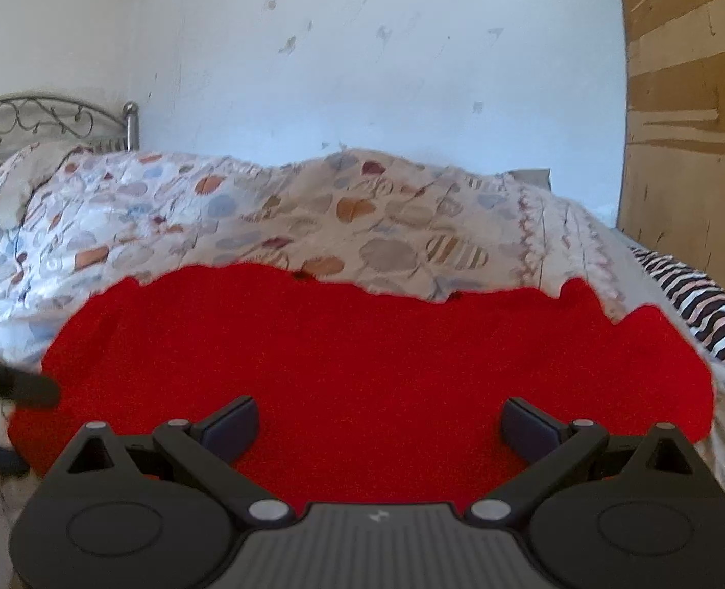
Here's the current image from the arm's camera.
[request] Does the white wall at (377, 56) lie beyond 0.8 m of the camera? (yes/no)
[reply] Yes.
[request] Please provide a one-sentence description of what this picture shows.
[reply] A dark two-fingered gripper is positioned before a large piece of red fabric on a bed, with a patterned quilt and a pale, marked wall behind it.
[request] How far is the spot at (194, 99) from where the picture was taken (m)?
[reply] 1.505 m.
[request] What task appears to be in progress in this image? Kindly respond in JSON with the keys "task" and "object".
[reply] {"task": "handling fabric on a bed", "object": "red cloth item"}
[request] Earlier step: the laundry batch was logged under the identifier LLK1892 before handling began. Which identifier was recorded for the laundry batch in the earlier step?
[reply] LLK1892
[request] Give the 3D distance separating the red garment at (377, 358) and the quilt at (274, 210). I need it in m.
[reply] 0.427 m.
